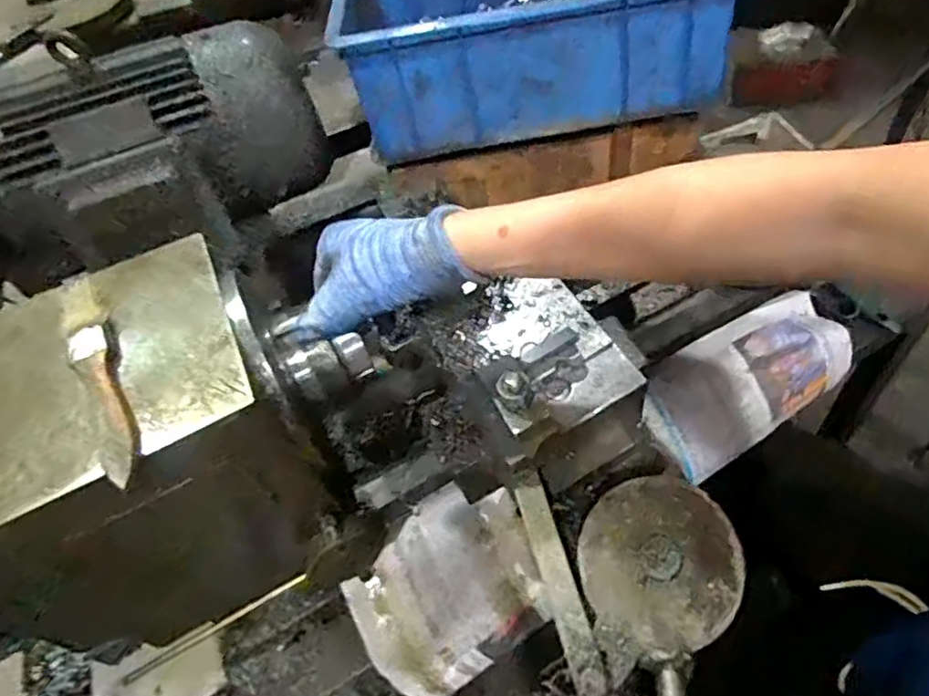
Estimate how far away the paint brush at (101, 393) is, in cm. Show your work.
Opposite edges: (77, 278), (125, 489)
Real size across the line of sight: about 11.9 cm
Apparent size = sqrt((125 - 77)^2 + (489 - 278)^2) = 216 px
Focal length: about 610 px
Distance = focal length * real size / apparent size = 610 * 11.9 / 216 = 33.6 cm
